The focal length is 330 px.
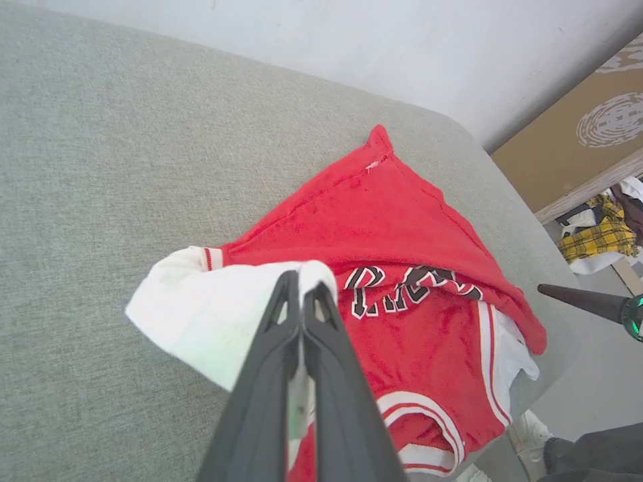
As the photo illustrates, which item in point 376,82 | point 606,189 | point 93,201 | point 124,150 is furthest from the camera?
point 606,189

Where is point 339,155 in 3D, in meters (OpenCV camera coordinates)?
(0.018, -0.092, 0.353)

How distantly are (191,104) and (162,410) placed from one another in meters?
0.243

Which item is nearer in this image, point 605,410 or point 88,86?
point 88,86

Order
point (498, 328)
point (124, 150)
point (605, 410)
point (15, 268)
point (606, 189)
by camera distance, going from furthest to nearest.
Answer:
point (606, 189) > point (605, 410) > point (498, 328) > point (124, 150) > point (15, 268)

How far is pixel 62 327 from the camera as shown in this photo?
15.8 cm

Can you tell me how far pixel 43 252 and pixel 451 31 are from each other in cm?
78.7

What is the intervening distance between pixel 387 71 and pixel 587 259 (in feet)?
3.954

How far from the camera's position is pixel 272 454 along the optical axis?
0.055 metres

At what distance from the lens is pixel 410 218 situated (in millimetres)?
336

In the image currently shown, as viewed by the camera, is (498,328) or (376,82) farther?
(376,82)

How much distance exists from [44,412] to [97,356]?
3.0cm

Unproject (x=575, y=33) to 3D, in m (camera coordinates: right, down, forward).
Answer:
(0.655, -0.536, 0.825)

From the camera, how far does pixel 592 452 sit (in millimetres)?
591

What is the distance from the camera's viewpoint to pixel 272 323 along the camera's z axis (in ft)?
0.265

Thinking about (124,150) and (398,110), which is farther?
(398,110)

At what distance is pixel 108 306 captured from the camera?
17.1 centimetres

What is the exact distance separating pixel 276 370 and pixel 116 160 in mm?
213

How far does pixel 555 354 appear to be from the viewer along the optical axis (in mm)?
421

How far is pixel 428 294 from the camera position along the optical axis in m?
0.306

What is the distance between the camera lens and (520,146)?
1070 millimetres

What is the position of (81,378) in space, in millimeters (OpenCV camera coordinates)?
(-115, 66, 154)

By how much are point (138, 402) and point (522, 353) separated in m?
0.351
